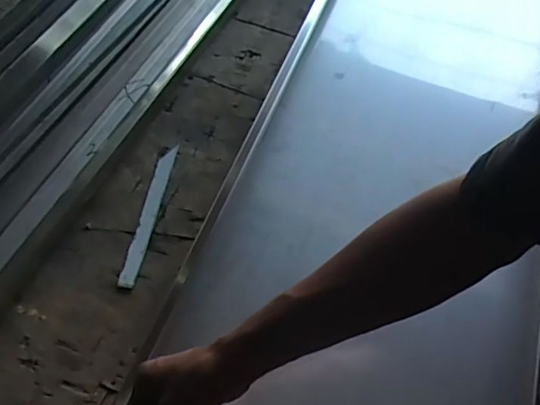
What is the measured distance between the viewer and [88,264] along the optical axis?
610mm

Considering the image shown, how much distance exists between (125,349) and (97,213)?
18.8 centimetres

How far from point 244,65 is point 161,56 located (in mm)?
127

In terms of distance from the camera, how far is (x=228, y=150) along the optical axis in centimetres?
72.6

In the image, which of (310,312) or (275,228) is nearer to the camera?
(310,312)

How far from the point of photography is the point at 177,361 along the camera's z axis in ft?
1.460

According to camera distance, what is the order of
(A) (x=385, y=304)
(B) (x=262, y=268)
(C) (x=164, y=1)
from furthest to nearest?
(C) (x=164, y=1)
(B) (x=262, y=268)
(A) (x=385, y=304)

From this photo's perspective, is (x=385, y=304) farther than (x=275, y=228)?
No

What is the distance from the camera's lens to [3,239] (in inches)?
23.82

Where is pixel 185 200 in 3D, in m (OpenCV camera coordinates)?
(-0.111, -0.003, 0.671)

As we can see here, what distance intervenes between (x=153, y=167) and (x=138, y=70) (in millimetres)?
161

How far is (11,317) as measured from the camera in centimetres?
56.2

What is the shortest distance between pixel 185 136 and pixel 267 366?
0.396m

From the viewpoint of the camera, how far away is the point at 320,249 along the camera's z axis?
25.93 inches

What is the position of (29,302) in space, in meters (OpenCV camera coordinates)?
(-0.277, 0.114, 0.575)

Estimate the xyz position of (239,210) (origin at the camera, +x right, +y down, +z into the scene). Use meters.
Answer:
(-0.039, 0.011, 0.644)

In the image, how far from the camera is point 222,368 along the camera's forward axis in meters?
0.431

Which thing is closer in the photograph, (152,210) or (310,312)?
(310,312)

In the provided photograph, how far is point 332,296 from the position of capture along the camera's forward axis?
41.6 cm

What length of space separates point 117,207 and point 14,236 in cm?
12.7

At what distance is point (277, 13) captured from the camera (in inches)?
34.74

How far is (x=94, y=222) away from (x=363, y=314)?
1.238ft

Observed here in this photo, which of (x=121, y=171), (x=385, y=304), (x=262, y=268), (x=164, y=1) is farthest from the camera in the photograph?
(x=164, y=1)
